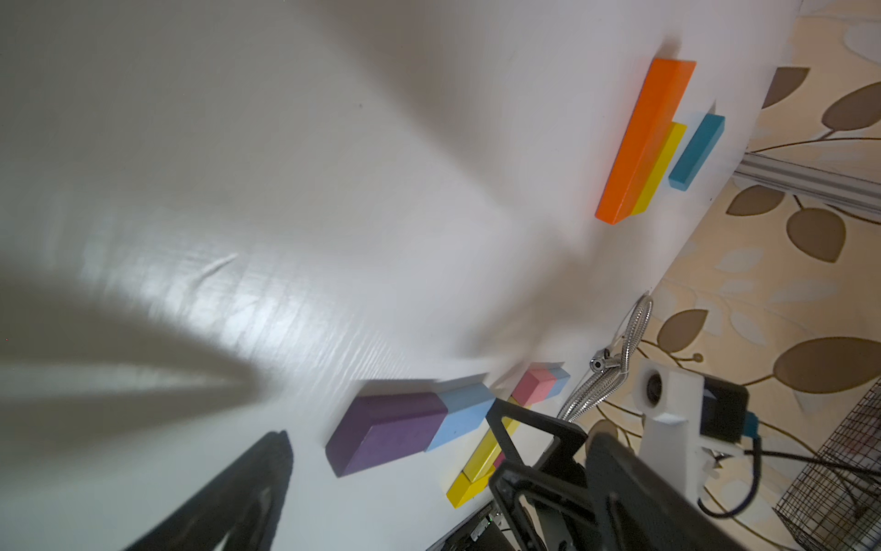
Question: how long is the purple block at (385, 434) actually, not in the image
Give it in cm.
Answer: about 6.1 cm

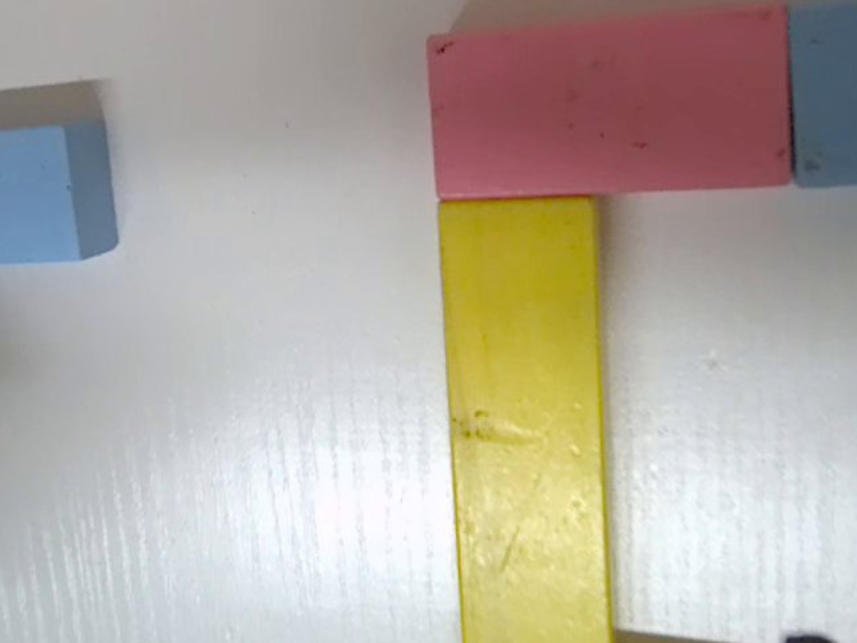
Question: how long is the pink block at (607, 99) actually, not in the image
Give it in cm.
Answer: about 6.0 cm

